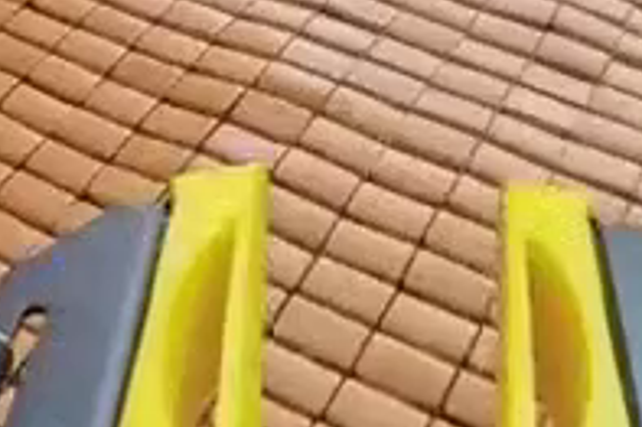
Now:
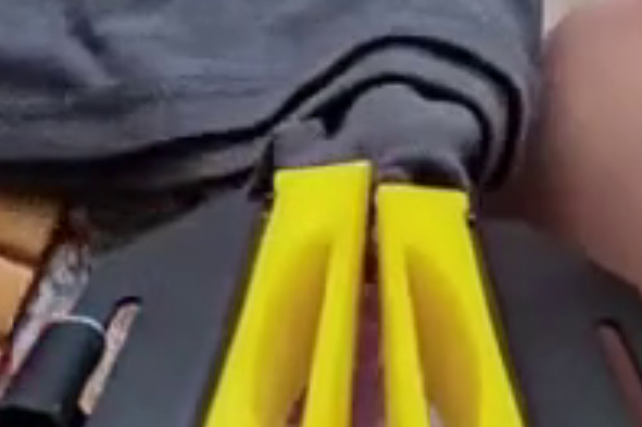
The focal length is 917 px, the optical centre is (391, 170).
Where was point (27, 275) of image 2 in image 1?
out of view
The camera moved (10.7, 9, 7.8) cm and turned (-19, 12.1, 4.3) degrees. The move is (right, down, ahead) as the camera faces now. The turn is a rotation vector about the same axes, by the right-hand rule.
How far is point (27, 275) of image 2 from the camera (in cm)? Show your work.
Same point in image 1: out of view, so can't triangulate
Estimated depth ≈ 23.0 cm
